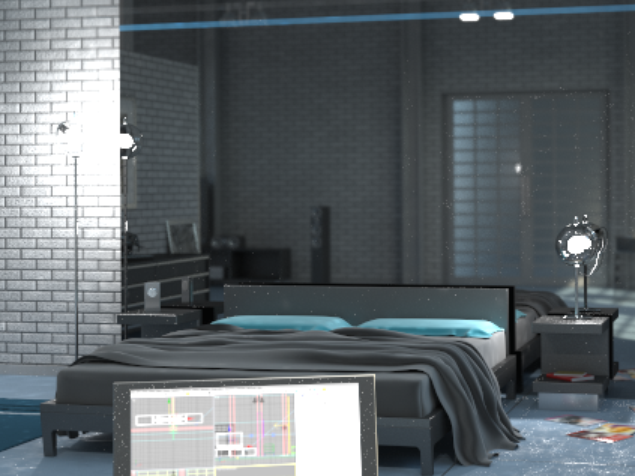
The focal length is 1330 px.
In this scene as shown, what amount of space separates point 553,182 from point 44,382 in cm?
362

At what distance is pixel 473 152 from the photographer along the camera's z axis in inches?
321

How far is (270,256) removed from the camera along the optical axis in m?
8.60

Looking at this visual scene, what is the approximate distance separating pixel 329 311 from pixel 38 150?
95.9 inches

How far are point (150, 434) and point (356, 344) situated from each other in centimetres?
477

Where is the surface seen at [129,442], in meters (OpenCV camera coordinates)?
(-0.27, 0.29, 1.93)

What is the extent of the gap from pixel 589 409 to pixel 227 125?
2945 mm

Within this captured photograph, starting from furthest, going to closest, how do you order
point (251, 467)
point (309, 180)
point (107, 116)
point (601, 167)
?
point (107, 116) → point (309, 180) → point (601, 167) → point (251, 467)

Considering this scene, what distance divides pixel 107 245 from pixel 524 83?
3.06 m

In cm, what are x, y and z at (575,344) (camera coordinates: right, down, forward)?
(153, 63, 785)

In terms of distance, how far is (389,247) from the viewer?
329 inches

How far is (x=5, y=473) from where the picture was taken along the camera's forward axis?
614 cm

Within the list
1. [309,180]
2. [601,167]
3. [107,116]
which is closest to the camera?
[601,167]

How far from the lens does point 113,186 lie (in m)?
9.08

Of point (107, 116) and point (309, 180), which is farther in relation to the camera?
point (107, 116)

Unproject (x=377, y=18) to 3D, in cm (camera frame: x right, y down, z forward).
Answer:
(38, -138, 832)

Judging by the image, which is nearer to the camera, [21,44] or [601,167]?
[601,167]

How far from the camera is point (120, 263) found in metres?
8.93

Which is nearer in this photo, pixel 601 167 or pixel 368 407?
pixel 368 407

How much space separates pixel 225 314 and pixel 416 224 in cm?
135

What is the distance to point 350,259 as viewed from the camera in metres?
8.43

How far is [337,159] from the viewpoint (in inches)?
332

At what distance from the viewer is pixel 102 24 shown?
9068 millimetres
